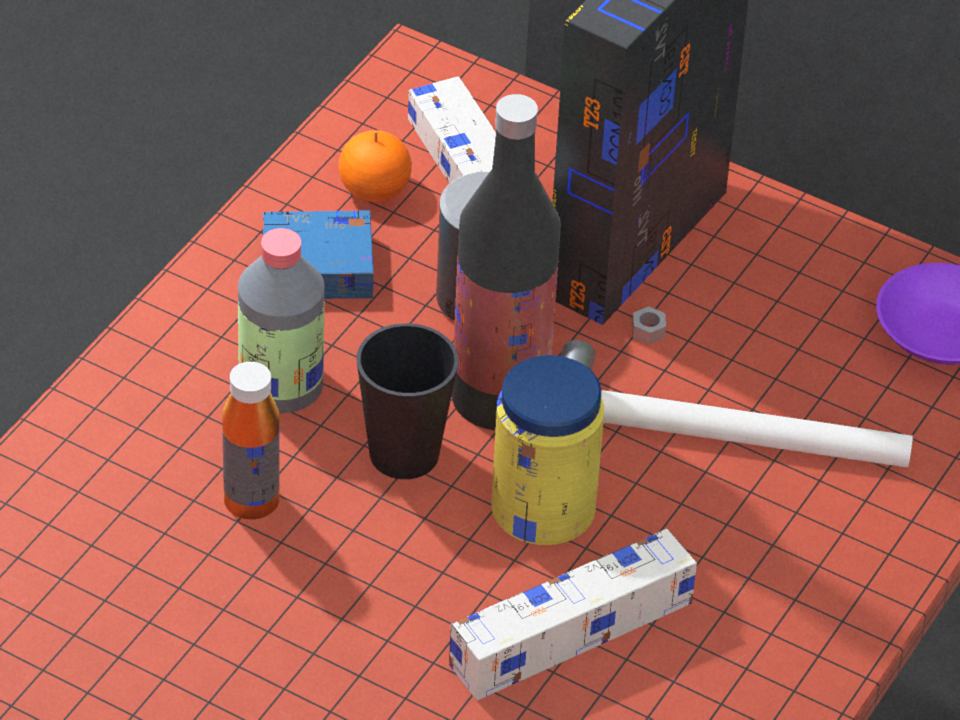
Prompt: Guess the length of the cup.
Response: 0.4 feet

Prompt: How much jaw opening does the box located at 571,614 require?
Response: 0.2 feet

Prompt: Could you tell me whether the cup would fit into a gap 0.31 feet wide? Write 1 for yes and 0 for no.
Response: 1

